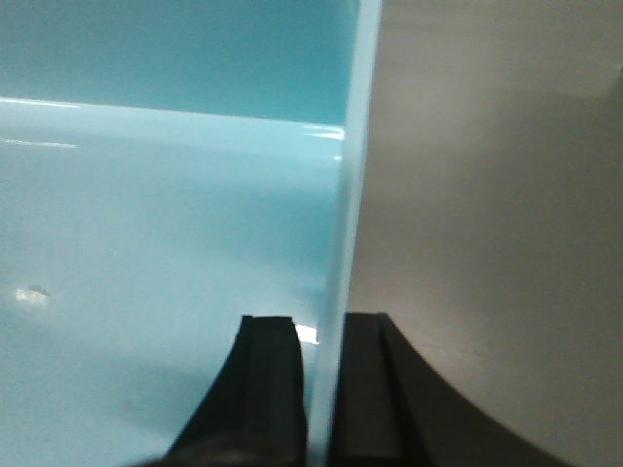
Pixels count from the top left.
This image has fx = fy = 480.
The spot at (95, 418) is how far from the spot at (116, 297) (centimeters)? Roughly is fine. Spell it out. five centimetres
Range to the spot at (213, 274) (centimeters)? Roughly is fine. Spell it out. twenty centimetres
Depth of the spot at (227, 190) from the viewer (centimeters)? Roughly is fine. Spell it out. twenty-one centimetres
The spot at (76, 72) — depth (centimeters)? Roughly is fine. Spell it out. twenty centimetres
